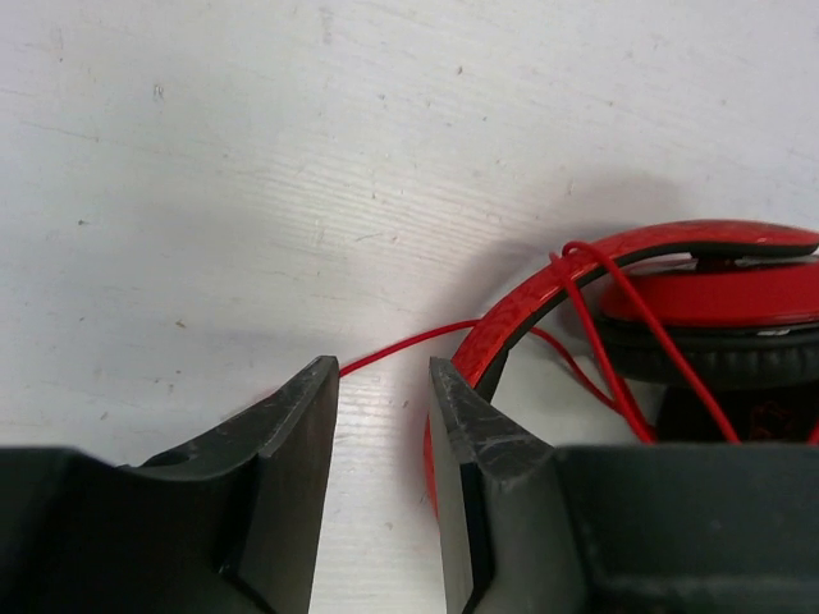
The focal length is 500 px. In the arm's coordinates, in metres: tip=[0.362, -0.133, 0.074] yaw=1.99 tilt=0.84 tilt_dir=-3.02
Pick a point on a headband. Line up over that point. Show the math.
Headband: at (511, 320)
Where the gripper would land: (344, 341)
Error right in the image ~ 0.053 m
Error up in the image ~ 0.010 m
Image right, in the arm's axes = (cos(yaw), sin(yaw)) = (cos(1.99), sin(1.99)) = (-0.407, 0.913)
Image up, in the arm's axes = (-sin(yaw), cos(yaw)) = (-0.913, -0.407)
Move = error right * image right + error up * image up = 0.053 * (-0.407, 0.913) + 0.010 * (-0.913, -0.407) = (-0.031, 0.044) m
Target = tip + move = (0.362, -0.133) + (-0.031, 0.044) = (0.331, -0.089) m
Distance to move = sqrt((-0.031)**2 + 0.044**2) = 0.054 m
Already lined up (within 0.02 m)? 0.054 >= 0.02, so no
